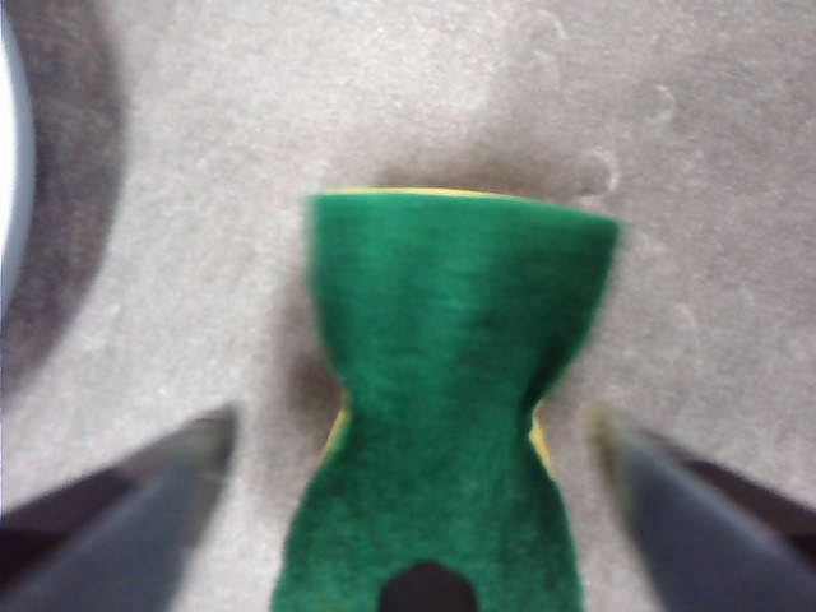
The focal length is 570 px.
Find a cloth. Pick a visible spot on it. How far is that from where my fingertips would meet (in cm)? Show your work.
Where the fingertips would meet: at (417, 415), depth ≈ 13.4 cm
Cloth: at (453, 332), depth ≈ 11.6 cm
Ahead = object depth − fingertip depth = 11.6 − 13.4 = -1.8 cm
Right of the fingertips ≈ 0.7 cm
Down from the fingertips ≈ -2.0 cm
Distance = √(ahead² + right² + down²) = √((-1.8)² + 0.7² + (-2.0)²) = 2.8 cm
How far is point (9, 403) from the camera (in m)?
0.157
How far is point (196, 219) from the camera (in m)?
0.156
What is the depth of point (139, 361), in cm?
15.6
